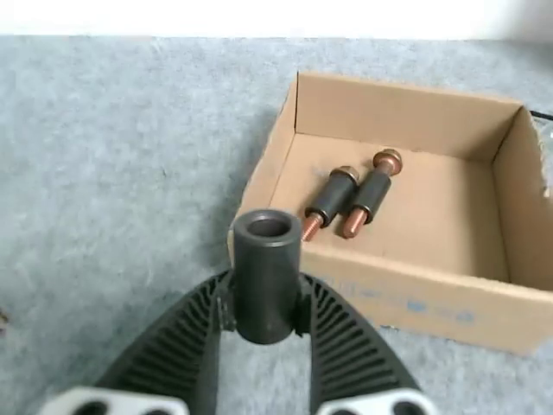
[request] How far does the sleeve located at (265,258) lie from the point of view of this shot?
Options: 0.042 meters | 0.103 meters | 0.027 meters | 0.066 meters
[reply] 0.103 meters
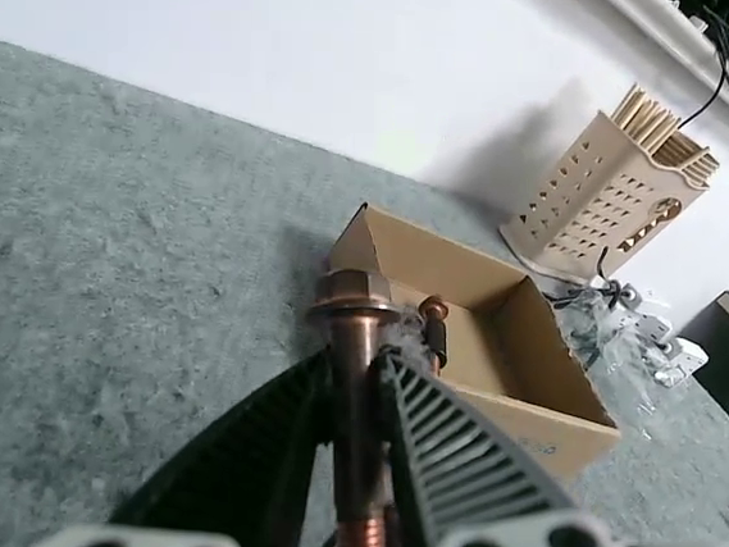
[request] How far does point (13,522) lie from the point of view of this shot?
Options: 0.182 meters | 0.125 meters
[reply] 0.182 meters
